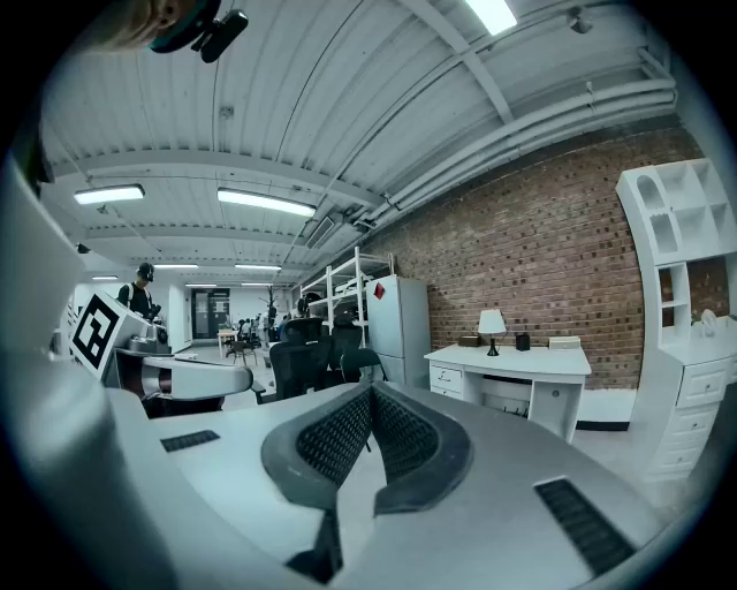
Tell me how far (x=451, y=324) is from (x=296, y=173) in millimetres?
2563

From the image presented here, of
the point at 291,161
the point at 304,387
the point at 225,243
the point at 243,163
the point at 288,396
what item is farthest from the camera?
the point at 225,243

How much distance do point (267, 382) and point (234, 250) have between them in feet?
11.062

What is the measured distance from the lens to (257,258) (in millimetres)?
4516

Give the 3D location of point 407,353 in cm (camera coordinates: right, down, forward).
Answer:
(37.3, 60.6, 172.9)

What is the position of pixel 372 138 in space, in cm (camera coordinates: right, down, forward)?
(1.5, -165.7, 147.8)

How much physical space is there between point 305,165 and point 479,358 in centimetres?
271.6

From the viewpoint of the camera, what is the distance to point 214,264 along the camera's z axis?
13.050 ft

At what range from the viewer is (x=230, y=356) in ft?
14.017

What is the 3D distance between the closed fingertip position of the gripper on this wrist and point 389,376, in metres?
1.900

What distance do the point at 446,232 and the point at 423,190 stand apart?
1.859ft

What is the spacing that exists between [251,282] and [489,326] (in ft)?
18.654

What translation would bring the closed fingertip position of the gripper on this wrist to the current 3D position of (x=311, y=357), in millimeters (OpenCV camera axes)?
(-431, 411, 1092)

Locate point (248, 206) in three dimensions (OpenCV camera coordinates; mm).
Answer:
(-2021, -1448, 2327)

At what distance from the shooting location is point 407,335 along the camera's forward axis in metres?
1.758

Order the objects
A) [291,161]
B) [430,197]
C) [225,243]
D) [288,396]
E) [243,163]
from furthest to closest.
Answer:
[225,243] → [430,197] → [291,161] → [243,163] → [288,396]

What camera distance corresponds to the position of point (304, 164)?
173.2cm

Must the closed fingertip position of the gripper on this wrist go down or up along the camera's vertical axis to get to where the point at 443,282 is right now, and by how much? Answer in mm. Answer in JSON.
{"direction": "up", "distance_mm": 194}

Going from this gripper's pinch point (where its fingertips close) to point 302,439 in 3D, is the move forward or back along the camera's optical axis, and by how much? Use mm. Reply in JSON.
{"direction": "back", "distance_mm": 56}

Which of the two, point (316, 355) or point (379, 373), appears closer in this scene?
point (316, 355)

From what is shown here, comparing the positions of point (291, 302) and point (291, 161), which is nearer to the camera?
point (291, 161)

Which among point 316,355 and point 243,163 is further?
point 243,163

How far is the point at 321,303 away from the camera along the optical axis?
3.468 m

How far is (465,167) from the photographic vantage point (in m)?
1.411

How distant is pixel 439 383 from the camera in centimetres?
135.9

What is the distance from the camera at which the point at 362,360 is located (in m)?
1.697

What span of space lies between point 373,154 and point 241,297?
517.8cm
